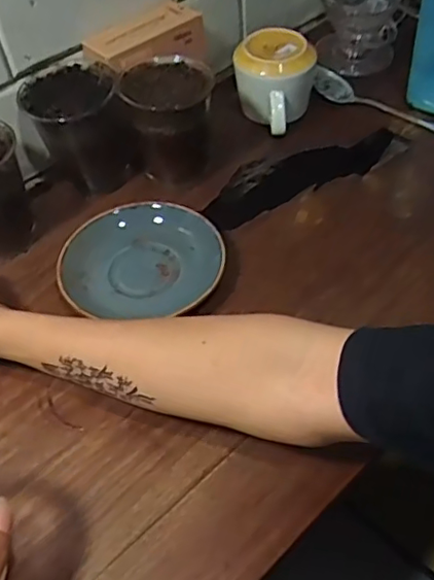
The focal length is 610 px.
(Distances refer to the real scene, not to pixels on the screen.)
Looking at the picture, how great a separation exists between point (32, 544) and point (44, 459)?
6.2 centimetres

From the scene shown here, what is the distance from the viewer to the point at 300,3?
2.352 feet

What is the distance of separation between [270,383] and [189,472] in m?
0.111

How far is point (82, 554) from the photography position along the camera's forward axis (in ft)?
1.294

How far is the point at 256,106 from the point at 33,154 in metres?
0.239

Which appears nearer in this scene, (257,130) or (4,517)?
(4,517)

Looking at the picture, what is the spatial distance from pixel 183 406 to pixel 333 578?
0.357m

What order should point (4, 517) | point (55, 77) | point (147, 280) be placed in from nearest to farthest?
point (4, 517) → point (147, 280) → point (55, 77)

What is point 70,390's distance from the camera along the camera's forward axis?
479 mm

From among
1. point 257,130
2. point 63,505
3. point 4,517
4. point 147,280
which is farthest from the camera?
point 257,130

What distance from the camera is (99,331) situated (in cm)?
42.0

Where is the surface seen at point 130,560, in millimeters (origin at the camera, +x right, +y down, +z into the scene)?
(-57, 177, 391)

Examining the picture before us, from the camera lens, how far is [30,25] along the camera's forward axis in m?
0.562

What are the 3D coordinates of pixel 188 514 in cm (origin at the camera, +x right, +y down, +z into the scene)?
(-1.9, 15.4, 41.0)

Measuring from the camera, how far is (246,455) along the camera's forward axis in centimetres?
43.2

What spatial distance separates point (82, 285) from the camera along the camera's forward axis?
53.1 centimetres

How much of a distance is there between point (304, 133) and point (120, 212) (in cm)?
22.5

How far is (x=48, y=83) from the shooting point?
0.599m

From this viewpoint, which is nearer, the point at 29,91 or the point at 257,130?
the point at 29,91

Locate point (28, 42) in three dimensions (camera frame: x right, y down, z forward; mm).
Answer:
(-167, -218, 568)

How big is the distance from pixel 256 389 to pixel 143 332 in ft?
0.289

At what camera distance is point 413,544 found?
0.630m

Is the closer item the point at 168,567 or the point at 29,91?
the point at 168,567
